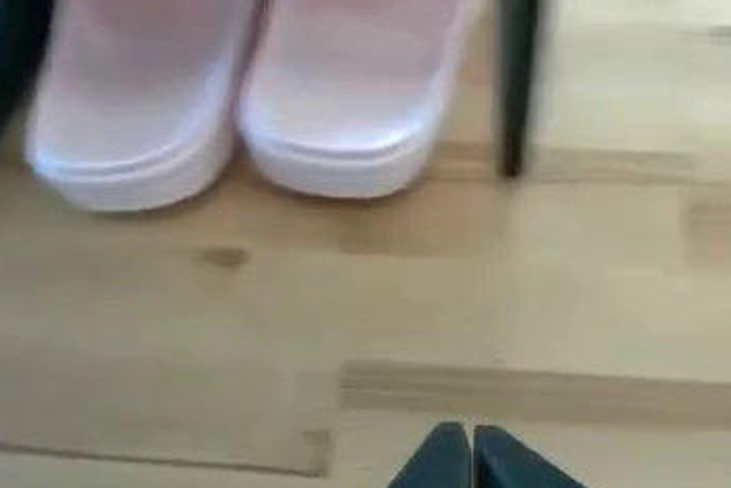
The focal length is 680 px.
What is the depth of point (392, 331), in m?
0.25
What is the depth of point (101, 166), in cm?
25.1
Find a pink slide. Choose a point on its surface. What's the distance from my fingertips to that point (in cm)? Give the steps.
Where the fingertips would meet: pixel (489, 457), depth ≈ 10.9 cm
Pink slide: pixel (133, 137), depth ≈ 25.7 cm
Forward = object depth − fingertip depth = 25.7 − 10.9 = 14.8 cm
Right of the fingertips ≈ -12.0 cm
Down from the fingertips ≈ -9.6 cm
Total distance = √(forward² + right² + down²) = √(14.8² + (-12.0)² + (-9.6)²) = 21.3 cm
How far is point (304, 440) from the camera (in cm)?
23.7
